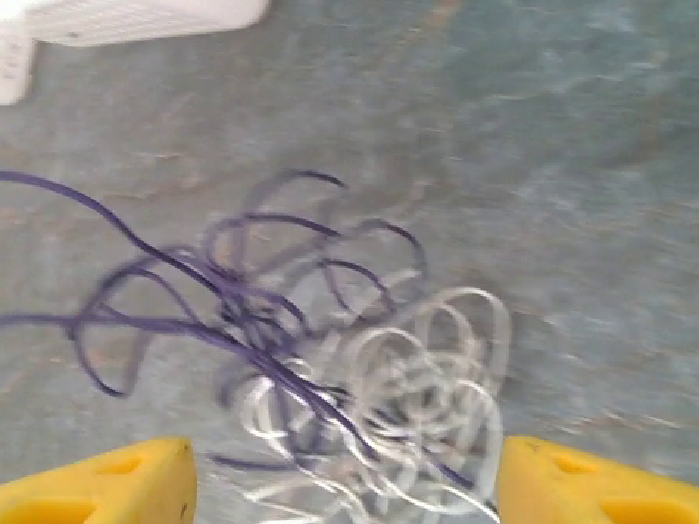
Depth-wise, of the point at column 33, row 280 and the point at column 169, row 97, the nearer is the point at column 169, row 97.
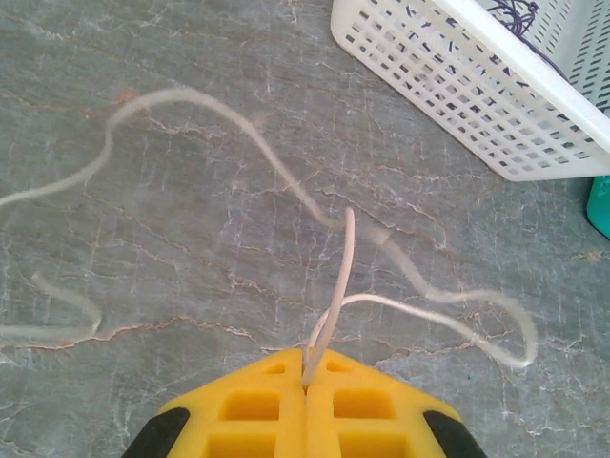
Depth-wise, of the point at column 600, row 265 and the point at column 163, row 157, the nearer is the point at column 163, row 157.
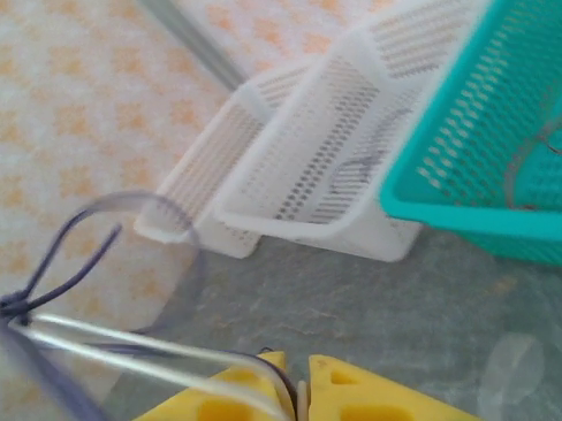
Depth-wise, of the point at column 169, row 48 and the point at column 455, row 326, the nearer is the point at column 455, row 326.
